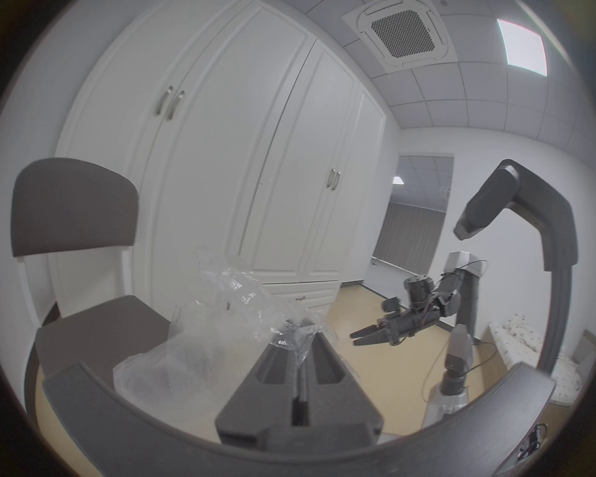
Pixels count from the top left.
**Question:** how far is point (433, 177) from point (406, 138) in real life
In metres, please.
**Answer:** 1.913 m.

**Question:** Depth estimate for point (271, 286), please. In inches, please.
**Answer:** 30.6 in.

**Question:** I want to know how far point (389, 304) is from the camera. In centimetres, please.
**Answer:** 32.3 cm.

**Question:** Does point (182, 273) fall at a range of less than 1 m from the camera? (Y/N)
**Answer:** Y.

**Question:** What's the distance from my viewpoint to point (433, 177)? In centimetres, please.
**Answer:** 321.8 cm.

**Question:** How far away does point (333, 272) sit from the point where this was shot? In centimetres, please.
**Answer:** 108.2 cm.

